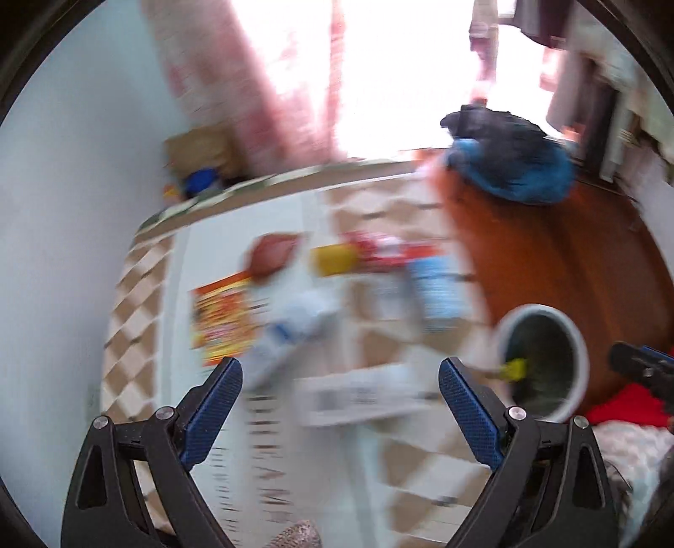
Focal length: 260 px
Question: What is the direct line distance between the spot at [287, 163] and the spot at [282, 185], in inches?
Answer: Measured point to point, the spot at [287, 163] and the spot at [282, 185] are 24.5 in apart.

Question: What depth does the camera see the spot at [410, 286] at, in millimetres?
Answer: From the lens, the spot at [410, 286] is about 265 mm away.

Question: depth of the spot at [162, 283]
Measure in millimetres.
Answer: Along the camera's viewing axis, the spot at [162, 283] is 333 mm out.

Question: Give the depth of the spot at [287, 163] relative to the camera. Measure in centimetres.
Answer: The range from the camera to the spot at [287, 163] is 92.0 cm.

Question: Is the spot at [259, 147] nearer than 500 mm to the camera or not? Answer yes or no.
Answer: No

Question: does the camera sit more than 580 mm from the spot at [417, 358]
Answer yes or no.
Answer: No

